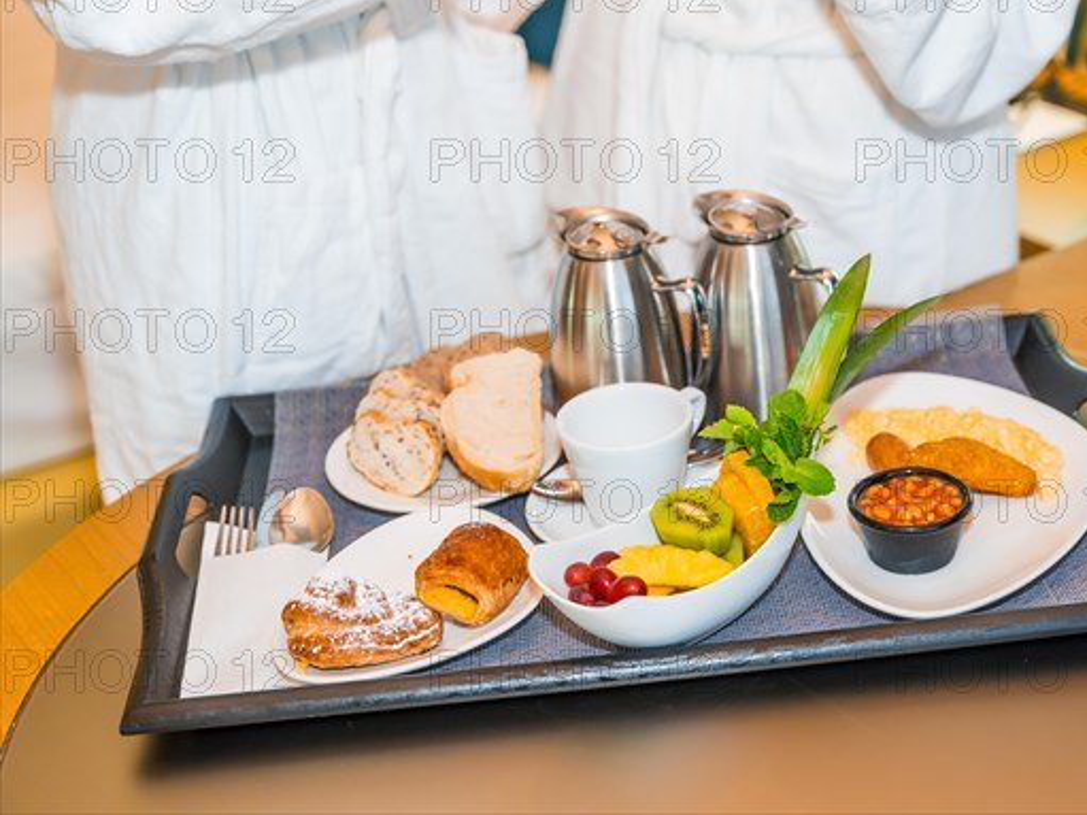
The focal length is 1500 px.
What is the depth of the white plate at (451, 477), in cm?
135.9
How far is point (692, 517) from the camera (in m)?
1.143
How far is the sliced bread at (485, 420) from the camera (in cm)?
137.5
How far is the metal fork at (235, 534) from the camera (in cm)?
131.0
